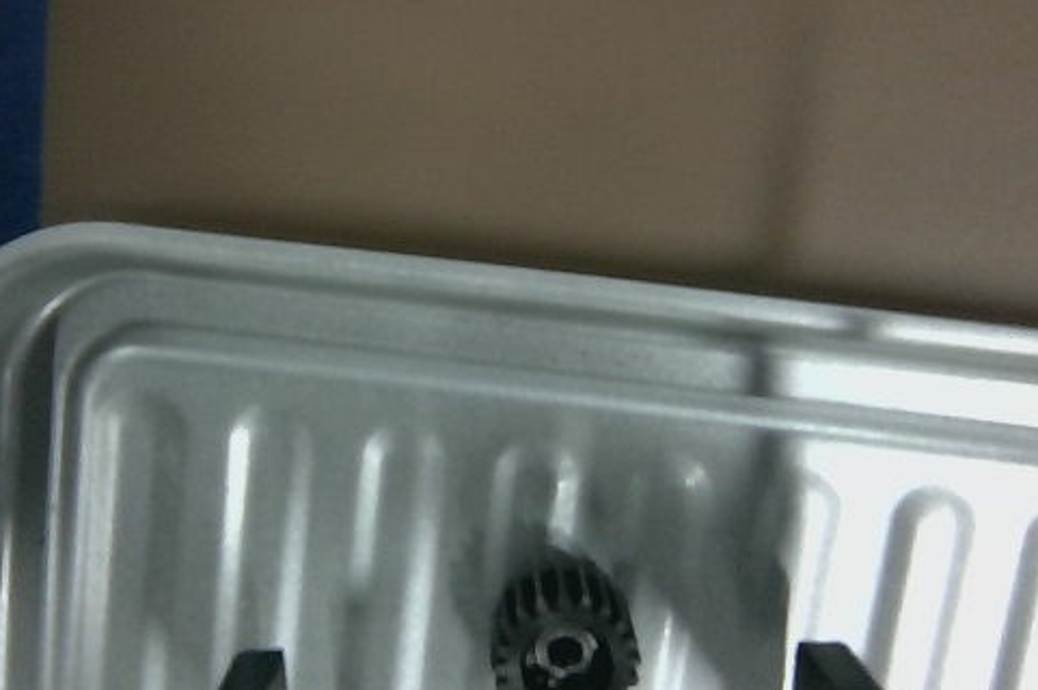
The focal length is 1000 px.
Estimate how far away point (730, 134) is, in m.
0.147
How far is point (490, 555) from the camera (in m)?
0.155
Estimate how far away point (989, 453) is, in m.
0.150
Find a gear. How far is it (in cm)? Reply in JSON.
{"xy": [566, 652], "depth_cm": 15.1}
